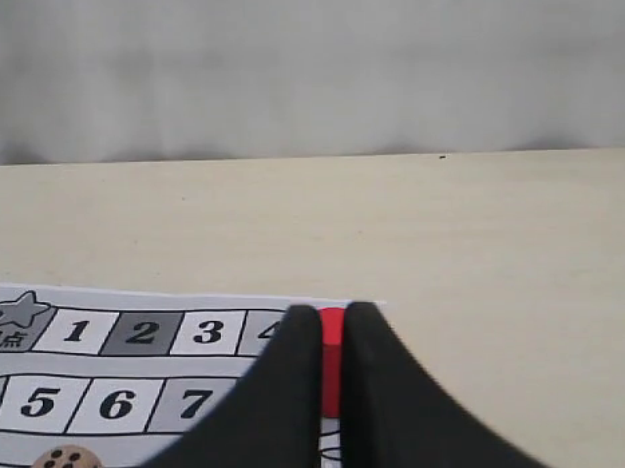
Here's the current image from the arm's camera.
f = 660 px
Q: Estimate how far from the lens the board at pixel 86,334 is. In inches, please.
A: Close to 18.2 inches.
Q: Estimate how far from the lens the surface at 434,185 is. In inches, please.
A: Close to 25.4 inches.
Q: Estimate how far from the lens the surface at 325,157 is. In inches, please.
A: Close to 28.1 inches.
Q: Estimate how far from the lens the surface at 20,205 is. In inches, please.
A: Close to 25.0 inches.
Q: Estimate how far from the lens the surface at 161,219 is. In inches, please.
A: Close to 23.7 inches.
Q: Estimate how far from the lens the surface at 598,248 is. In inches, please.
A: Close to 21.3 inches.
